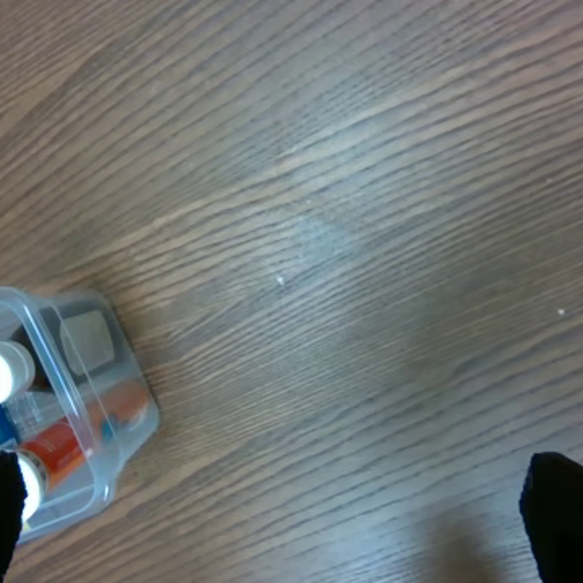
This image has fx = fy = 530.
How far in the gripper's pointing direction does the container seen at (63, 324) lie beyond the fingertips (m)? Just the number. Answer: 0.196
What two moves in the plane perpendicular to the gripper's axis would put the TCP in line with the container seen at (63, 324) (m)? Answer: left 0.118 and down 0.074
